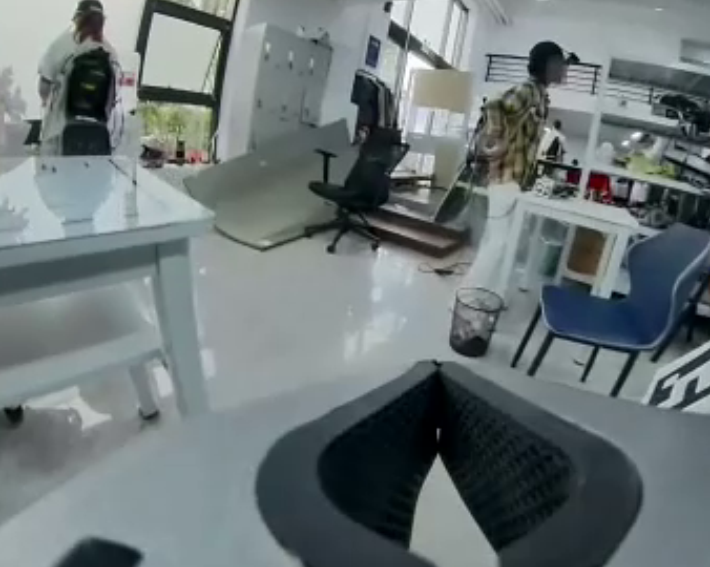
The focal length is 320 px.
Input: Which would the camera see as farther away: point (246, 313) or point (261, 97)? Answer in a sentence.
Output: Between point (246, 313) and point (261, 97), the more distant from the lens is point (261, 97).
Input: Relative to the camera, is point (267, 295) nearer than the bin at pixel (477, 324)? Reply YES or NO.
Output: NO
Input: Which one is less deep in the scene, point (196, 133) or point (219, 269)? Answer in a sentence.
Output: Point (196, 133) and point (219, 269) differ in depth, and the closer of them is point (219, 269).
Input: How far from the camera would you say point (685, 148) is? In feet, please. Answer in a sentence.
Output: In this image, the depth of point (685, 148) is roughly 4.2 ft.
